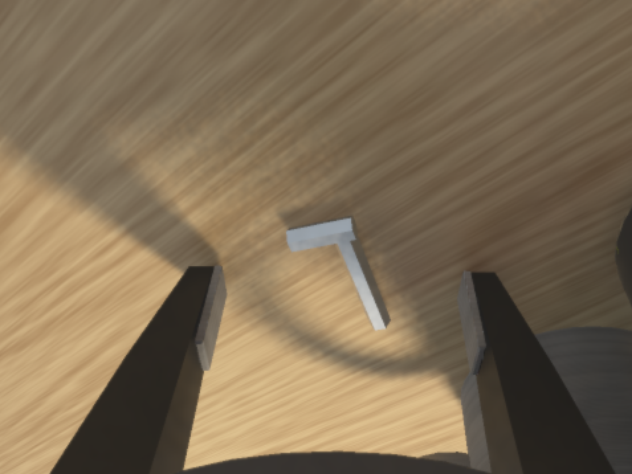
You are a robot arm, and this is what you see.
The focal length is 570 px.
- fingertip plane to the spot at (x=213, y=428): 0.2 in
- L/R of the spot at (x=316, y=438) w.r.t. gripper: Left
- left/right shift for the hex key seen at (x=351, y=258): 0.1 in to the right
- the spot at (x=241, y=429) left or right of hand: Left
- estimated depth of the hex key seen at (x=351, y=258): 5.5 in
